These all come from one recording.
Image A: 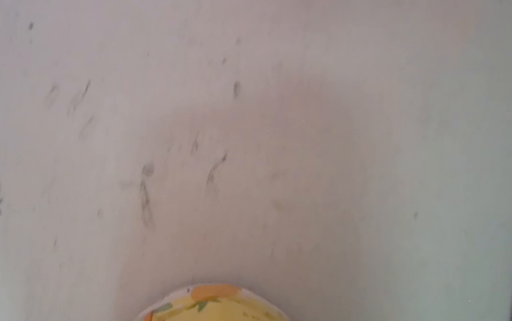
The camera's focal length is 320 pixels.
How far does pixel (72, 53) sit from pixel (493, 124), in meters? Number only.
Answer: 0.162
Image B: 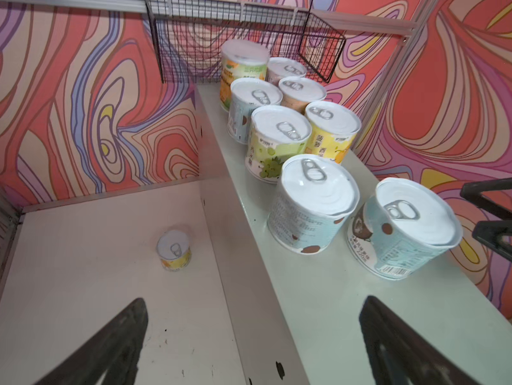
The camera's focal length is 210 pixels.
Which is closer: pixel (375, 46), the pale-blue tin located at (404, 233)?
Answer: pale-blue tin located at (404, 233)
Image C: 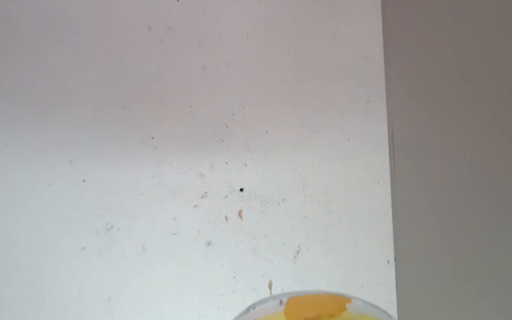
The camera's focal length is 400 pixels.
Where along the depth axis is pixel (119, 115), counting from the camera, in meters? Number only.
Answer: 0.372
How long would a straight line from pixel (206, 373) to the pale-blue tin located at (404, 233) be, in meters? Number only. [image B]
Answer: 0.443
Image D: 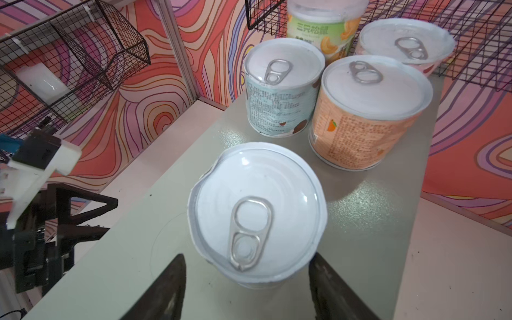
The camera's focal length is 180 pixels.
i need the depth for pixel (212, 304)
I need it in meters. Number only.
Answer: 0.127
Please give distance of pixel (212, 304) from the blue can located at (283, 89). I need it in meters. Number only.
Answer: 0.162
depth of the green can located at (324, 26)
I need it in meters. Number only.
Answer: 0.175
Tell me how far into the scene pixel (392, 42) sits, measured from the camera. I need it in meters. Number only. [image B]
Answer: 0.712
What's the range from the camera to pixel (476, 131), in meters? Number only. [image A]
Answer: 0.140
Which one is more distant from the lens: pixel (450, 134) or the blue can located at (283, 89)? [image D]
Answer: pixel (450, 134)
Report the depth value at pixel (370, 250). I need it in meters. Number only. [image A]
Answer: 0.125
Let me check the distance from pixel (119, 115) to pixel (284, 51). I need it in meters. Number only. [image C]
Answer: 0.157
